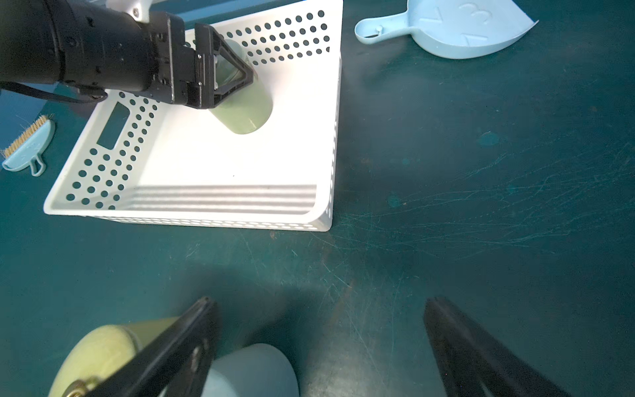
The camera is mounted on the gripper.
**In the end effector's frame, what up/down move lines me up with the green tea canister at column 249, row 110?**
up by 1.7 inches

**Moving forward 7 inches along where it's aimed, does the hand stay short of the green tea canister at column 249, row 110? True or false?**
true

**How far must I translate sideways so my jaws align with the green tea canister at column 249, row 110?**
left by 3.8 inches

